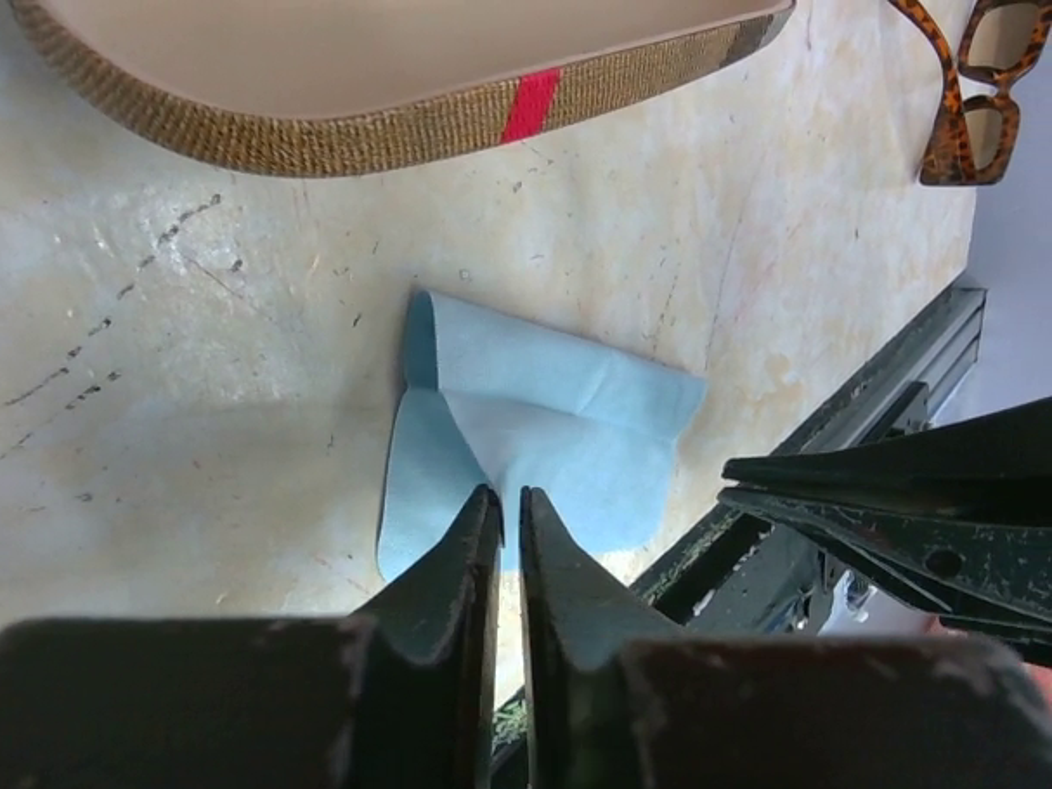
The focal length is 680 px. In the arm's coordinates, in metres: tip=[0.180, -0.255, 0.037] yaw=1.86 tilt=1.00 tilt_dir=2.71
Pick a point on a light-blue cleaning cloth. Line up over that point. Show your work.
Light-blue cleaning cloth: at (515, 403)
Where the gripper would land: (431, 480)
Error right in the picture ≈ 0.028 m
Error up in the picture ≈ 0.016 m
Picture right, in the arm's axes = (cos(yaw), sin(yaw)) = (cos(1.86), sin(1.86)) = (-0.285, 0.958)
Picture up, in the arm's axes = (-sin(yaw), cos(yaw)) = (-0.958, -0.285)
Move = error right · picture right + error up · picture up = 0.028 · (-0.285, 0.958) + 0.016 · (-0.958, -0.285) = (-0.023, 0.022) m
Target = tip + move = (0.180, -0.255) + (-0.023, 0.022) = (0.157, -0.233) m
Length of the move = √((-0.023)² + 0.022²) = 0.032 m
Already lined up (within 0.02 m)? 0.032 ≥ 0.02, so no
